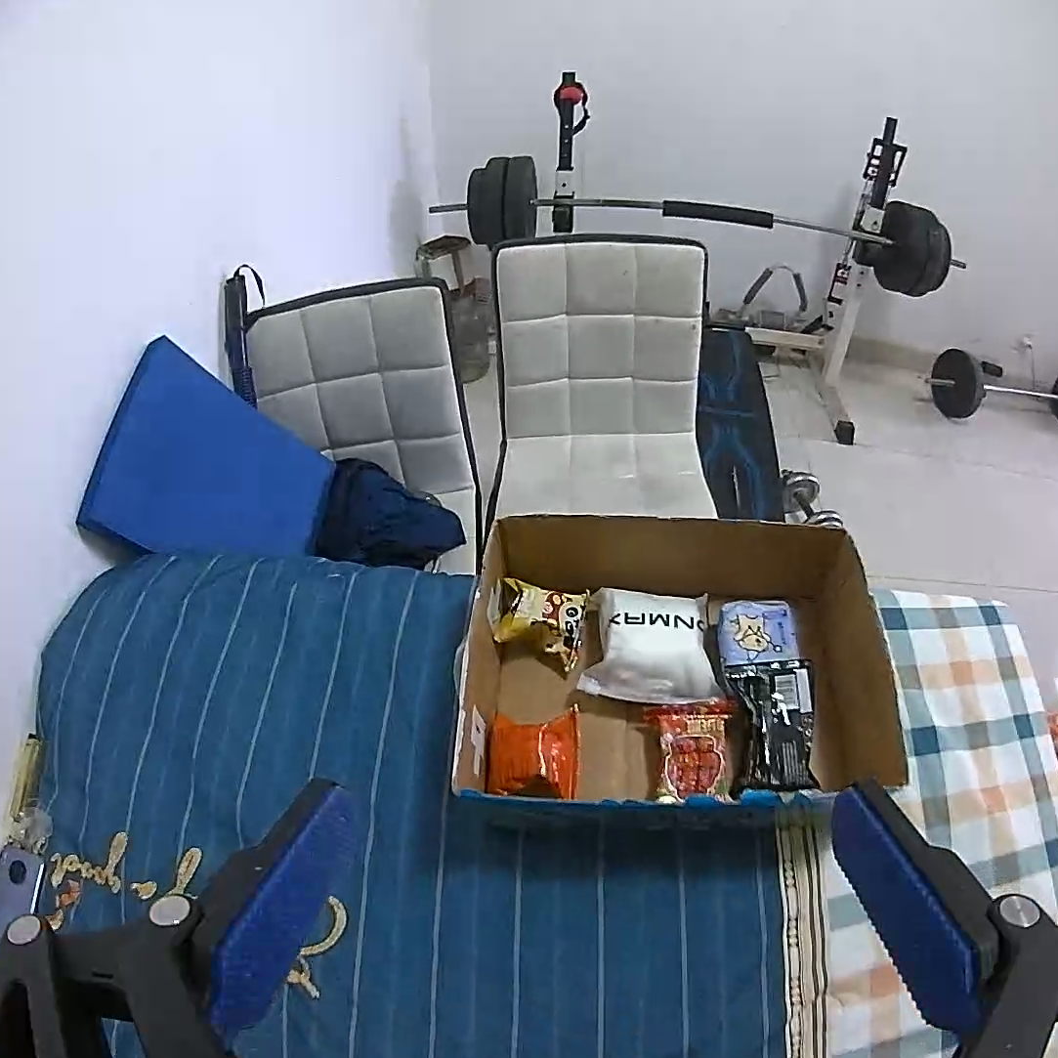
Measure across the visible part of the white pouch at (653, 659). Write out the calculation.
Actual size ≈ 10.2 cm
Opposite edges: (648, 705), (662, 596)
Apparent size = √((662 − 648)² + (705 − 596)²) = 110 px
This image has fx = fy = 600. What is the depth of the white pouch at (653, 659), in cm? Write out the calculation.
Depth = focal length × actual size / apparent size = 600 × 10.2 / 110 = 55.6 cm
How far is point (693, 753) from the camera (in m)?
0.519
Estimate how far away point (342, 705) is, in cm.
57.1
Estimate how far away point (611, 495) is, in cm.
114.0
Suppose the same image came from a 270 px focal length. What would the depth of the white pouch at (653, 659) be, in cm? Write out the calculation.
Depth = focal length × actual size / apparent size = 270 × 10.2 / 110 = 25.0 cm
